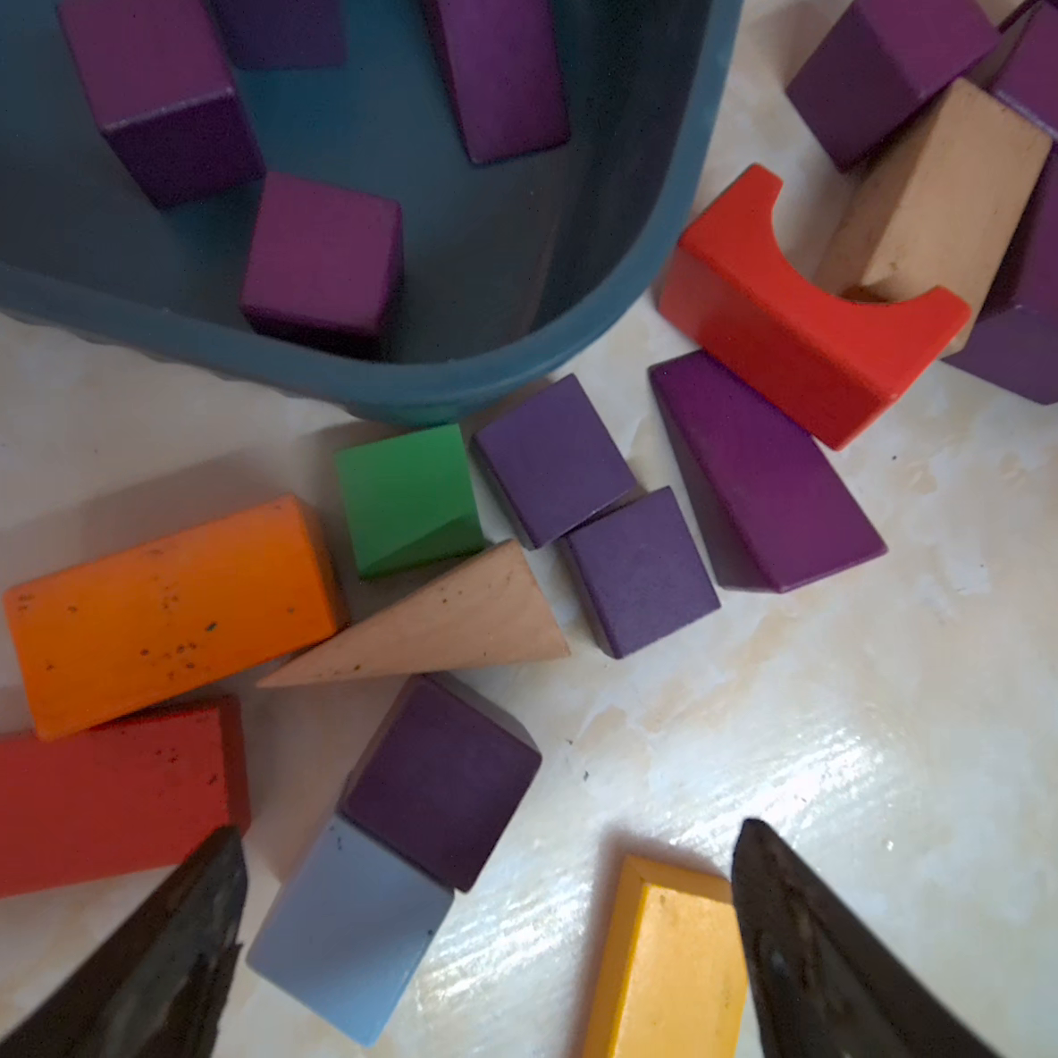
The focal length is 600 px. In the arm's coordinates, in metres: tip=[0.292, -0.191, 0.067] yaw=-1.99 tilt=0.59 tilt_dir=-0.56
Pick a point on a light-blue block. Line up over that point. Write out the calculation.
Light-blue block: pixel (347, 924)
Going straight down, the gripper lands at: (471, 794)
Gap right in the image ≈ -0.024 m
Gap up in the image ≈ -0.022 m
Image right, in the arm's axes = (cos(yaw), sin(yaw)) = (cos(-1.99), sin(-1.99)) = (-0.407, -0.913)
Image up, in the arm's axes = (-sin(yaw), cos(yaw)) = (0.913, -0.407)
Move = gap right * image right + gap up * image up = -0.024 * (-0.407, -0.913) + (-0.022) * (0.913, -0.407) = (-0.010, 0.031) m
Target = tip + move = (0.292, -0.191) + (-0.010, 0.031) = (0.282, -0.160) m
Distance to move = sqrt((-0.010)^2 + 0.031^2) = 0.033 m
Lined up before the move (within 0.02 m)? 0.033 >= 0.02, so no
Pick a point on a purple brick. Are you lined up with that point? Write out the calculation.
Purple brick: pixel (439, 781)
Going straight down, the gripper lands at: (471, 794)
Gap right in the image ≈ -0.007 m
Gap up in the image ≈ 0.003 m
Image right, in the arm's axes = (cos(yaw), sin(yaw)) = (cos(-1.99), sin(-1.99)) = (-0.407, -0.913)
Image up, in the arm's axes = (-sin(yaw), cos(yaw)) = (0.913, -0.407)
Move = gap right * image right + gap up * image up = -0.007 * (-0.407, -0.913) + 0.003 * (0.913, -0.407) = (0.006, 0.005) m
Target = tip + move = (0.292, -0.191) + (0.006, 0.005) = (0.298, -0.186) m
Distance to move = sqrt(0.006^2 + 0.005^2) = 0.008 m
Lined up (within 0.02 m)? 0.008 < 0.02, so yes
